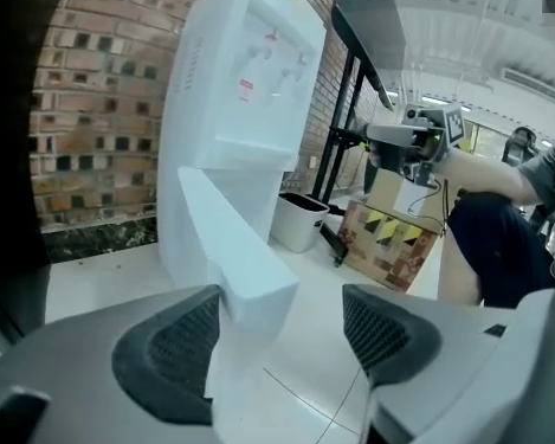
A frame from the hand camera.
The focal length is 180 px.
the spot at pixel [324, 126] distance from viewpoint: 132cm
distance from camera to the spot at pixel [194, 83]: 27cm
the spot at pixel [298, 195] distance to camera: 101cm
